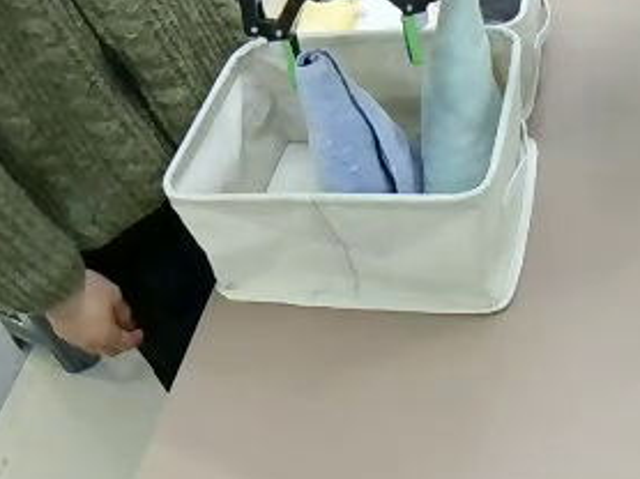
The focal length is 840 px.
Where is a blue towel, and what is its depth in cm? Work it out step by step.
Position in the image: (357, 143)
Edge pixels: (339, 65), (371, 192)
Apparent size = √((371 − 339)² + (192 − 65)²) = 131 px
Real size ≈ 10.2 cm
Depth = focal length × real size / apparent size = 840 × 10.2 / 131 = 65.4 cm
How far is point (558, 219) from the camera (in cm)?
74.4
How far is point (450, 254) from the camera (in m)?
0.649
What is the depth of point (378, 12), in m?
0.883
